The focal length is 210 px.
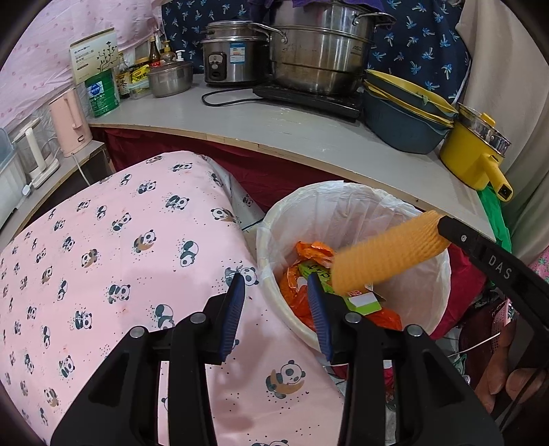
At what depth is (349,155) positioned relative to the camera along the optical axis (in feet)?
1.11

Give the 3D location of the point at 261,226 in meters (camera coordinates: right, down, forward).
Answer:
(-0.016, 0.005, 0.241)

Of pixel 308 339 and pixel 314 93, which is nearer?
pixel 308 339

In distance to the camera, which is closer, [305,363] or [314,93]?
[305,363]

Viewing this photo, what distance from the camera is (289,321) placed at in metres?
0.17

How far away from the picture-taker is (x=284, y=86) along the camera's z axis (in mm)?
473

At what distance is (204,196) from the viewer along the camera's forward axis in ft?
0.92

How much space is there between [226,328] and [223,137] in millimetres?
353

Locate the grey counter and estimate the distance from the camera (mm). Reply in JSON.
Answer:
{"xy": [281, 127], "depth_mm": 393}

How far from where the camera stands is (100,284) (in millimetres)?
190

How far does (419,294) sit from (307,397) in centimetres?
21.3

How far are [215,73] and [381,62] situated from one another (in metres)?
0.62

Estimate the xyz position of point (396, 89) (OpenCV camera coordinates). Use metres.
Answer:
(0.229, -0.251, 0.291)

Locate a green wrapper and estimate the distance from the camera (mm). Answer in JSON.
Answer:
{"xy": [360, 302], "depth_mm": 213}

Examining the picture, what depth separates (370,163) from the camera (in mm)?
327

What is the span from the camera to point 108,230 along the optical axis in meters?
0.24

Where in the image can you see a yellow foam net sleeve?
[387,255]

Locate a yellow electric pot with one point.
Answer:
[477,154]

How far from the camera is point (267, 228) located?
239mm

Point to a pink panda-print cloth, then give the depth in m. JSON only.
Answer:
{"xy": [113, 260], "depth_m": 0.213}

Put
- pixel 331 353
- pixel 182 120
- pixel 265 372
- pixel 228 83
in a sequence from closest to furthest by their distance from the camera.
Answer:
pixel 331 353, pixel 265 372, pixel 182 120, pixel 228 83

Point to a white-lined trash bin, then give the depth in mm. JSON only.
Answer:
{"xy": [346, 195], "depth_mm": 313}

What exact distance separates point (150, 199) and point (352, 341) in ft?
1.04
